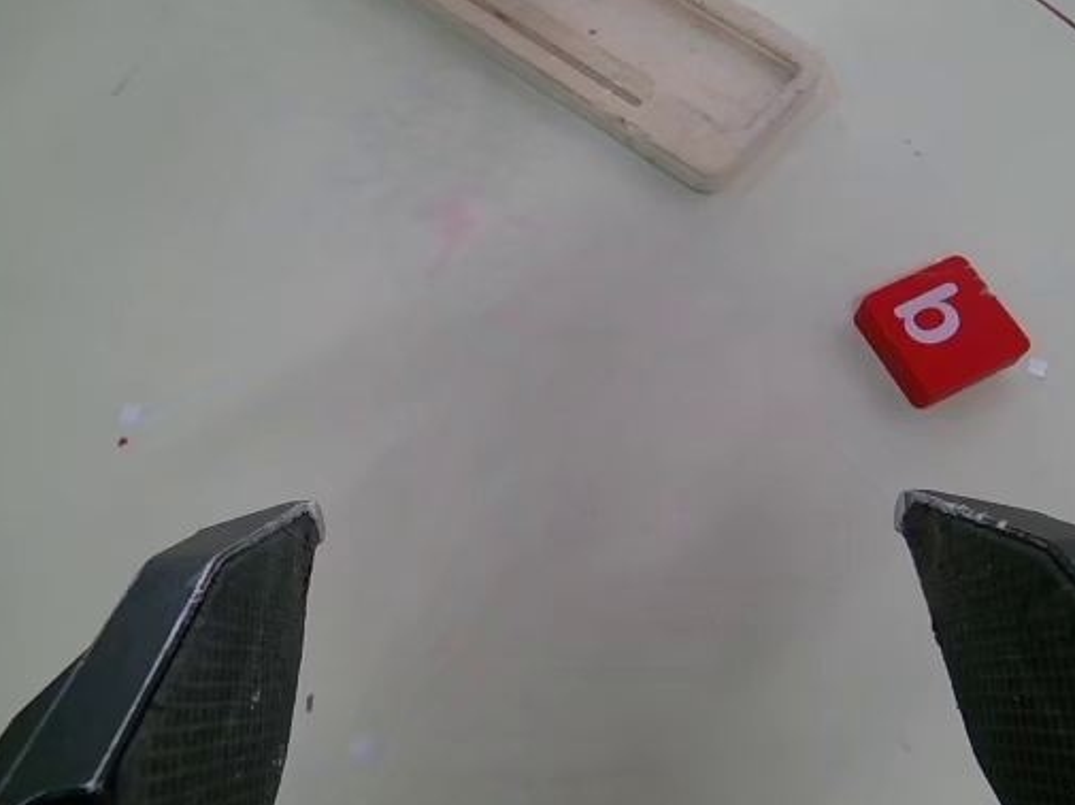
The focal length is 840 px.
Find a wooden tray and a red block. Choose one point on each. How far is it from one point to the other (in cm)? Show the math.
Wooden tray: at (673, 67), depth ≈ 23.6 cm
Red block: at (939, 331), depth ≈ 19.6 cm
Difference in the image plane ≈ 9.9 cm
Depth difference = 23.6 - 19.6 = 4.0 cm
Straight-line distance = √(difference in the image plane² + depth difference²) = √(9.9² + 4.0²) = 10.7 cm
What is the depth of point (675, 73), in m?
0.23
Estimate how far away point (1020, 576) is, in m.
0.08
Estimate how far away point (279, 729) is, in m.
0.09
